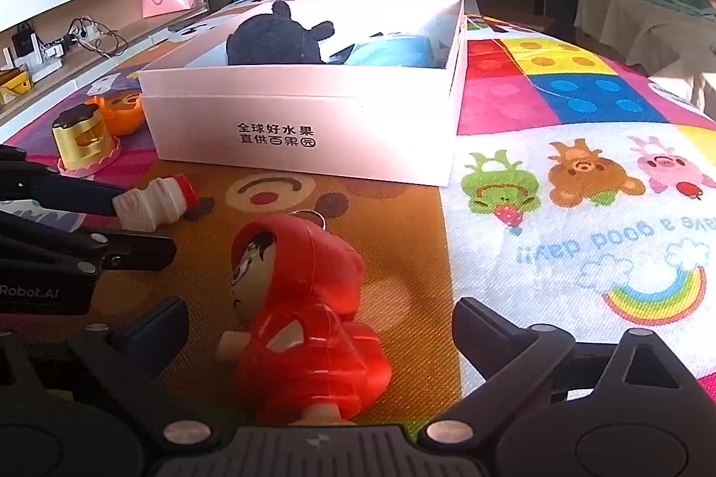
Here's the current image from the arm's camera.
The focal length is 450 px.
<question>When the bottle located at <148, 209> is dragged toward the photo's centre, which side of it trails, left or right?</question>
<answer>Left</answer>
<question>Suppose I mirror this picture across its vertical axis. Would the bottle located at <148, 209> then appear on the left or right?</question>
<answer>Right</answer>
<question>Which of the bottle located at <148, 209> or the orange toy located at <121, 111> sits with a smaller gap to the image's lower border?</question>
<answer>The bottle</answer>
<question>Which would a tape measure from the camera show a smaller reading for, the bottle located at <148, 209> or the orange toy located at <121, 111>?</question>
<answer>The bottle</answer>
